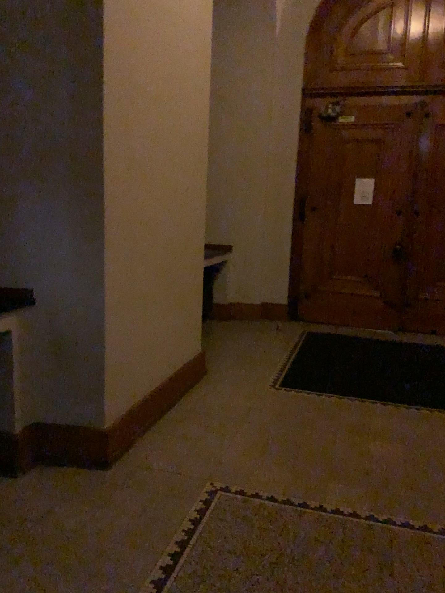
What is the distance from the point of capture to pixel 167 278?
3.35 metres

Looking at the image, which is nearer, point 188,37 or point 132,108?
point 132,108

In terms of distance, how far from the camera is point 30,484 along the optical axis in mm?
2449

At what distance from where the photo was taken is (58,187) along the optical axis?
2.50m

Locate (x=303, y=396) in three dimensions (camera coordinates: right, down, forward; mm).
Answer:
(626, 810, 3756)

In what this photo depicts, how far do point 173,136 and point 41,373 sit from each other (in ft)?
5.65

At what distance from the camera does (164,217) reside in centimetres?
321

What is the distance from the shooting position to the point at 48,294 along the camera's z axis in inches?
102

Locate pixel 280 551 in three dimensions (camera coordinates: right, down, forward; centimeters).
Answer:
(24, 109, 205)

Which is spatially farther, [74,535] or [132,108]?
[132,108]

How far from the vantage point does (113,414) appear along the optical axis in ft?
9.25

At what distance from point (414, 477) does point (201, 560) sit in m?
1.29

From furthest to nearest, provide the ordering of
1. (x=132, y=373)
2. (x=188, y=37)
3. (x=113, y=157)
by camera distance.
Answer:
(x=188, y=37)
(x=132, y=373)
(x=113, y=157)

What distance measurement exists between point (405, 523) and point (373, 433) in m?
0.93

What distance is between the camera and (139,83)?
8.83 ft

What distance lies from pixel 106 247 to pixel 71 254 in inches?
7.1

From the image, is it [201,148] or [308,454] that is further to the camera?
[201,148]

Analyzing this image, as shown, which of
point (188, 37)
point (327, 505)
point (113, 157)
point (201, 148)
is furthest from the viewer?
point (201, 148)

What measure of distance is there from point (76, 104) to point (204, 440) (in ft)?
6.57

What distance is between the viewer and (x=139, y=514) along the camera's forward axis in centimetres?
224

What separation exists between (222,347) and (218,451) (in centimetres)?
208

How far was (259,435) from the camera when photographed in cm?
308

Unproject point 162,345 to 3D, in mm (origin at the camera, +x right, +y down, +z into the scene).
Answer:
(-403, 375, 3348)
